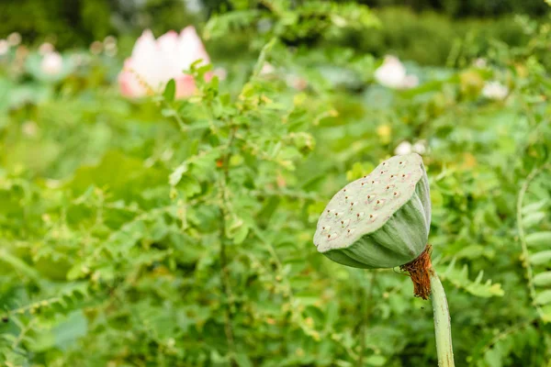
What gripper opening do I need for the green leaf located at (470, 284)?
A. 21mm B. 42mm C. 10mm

A

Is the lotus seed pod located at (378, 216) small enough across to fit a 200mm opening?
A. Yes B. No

A

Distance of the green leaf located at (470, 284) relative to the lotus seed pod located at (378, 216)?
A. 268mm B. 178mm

A

